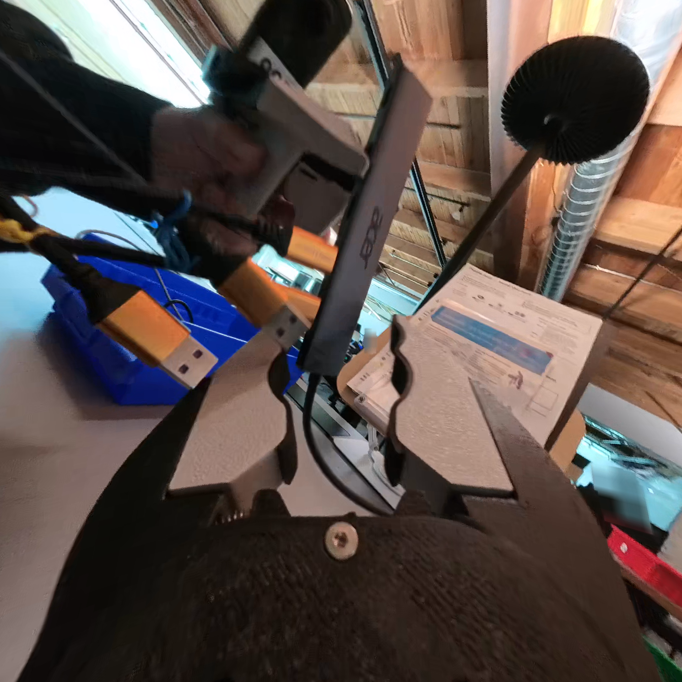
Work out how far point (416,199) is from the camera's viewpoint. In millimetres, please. Roughly 4895 millimetres.
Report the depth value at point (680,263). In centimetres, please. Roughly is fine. Roughly 294 centimetres.
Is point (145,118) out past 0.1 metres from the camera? Yes.
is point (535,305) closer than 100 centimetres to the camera Yes.
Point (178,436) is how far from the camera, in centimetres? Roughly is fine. Roughly 7 centimetres.
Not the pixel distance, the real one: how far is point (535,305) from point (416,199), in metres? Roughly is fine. Roughly 4.99 metres.
